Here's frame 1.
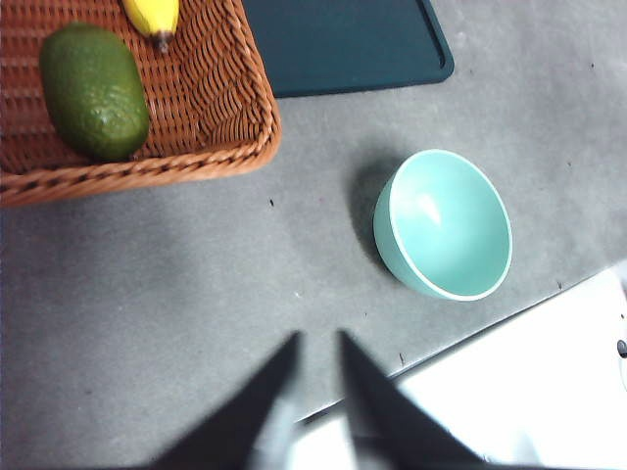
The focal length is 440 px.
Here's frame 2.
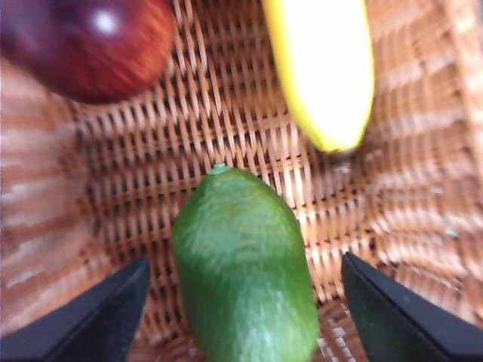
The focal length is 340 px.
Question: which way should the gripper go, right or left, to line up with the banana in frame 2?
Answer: Right

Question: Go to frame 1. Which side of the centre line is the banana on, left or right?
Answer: Left

